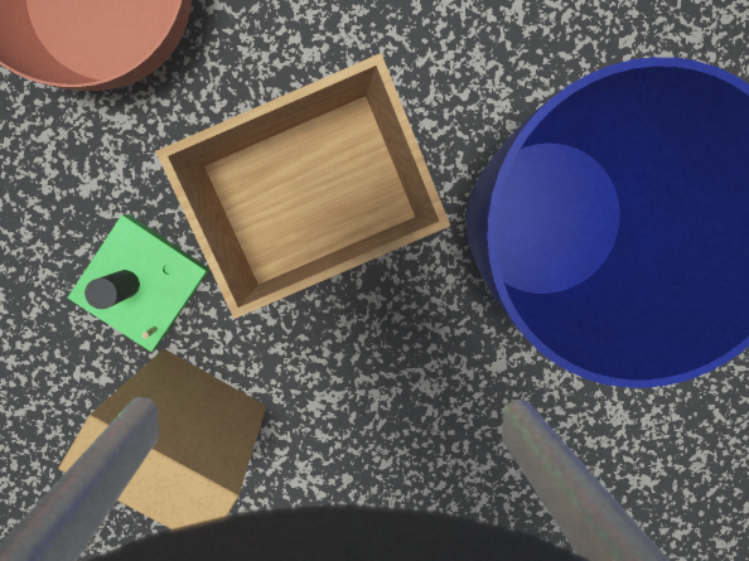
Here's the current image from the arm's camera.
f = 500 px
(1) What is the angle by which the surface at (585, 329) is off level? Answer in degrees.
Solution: 79°
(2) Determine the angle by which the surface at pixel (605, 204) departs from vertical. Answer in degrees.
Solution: 90°
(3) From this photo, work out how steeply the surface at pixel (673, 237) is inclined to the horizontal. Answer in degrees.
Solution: 78°
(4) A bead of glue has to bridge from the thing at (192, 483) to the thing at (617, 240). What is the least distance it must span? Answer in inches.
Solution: 7 inches
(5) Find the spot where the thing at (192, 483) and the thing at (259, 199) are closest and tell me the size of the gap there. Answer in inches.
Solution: 3 inches
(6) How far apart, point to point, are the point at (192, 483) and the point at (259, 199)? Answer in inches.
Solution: 7 inches
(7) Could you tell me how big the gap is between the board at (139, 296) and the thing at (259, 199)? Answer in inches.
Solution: 1 inch
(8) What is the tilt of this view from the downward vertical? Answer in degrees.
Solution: 10°
